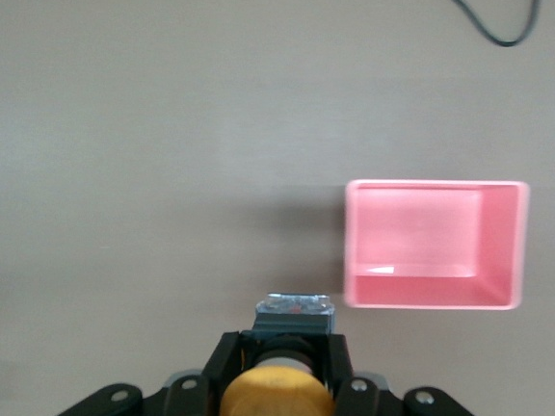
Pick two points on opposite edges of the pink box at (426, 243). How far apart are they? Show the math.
Physical size ≈ 15.5 cm
Endpoints: (346, 243), (523, 245)
Size in pixels = √((523 - 346)² + (245 - 243)²) = 177 px
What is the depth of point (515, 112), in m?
0.363
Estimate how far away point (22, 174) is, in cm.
38.2
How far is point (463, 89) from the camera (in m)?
0.362
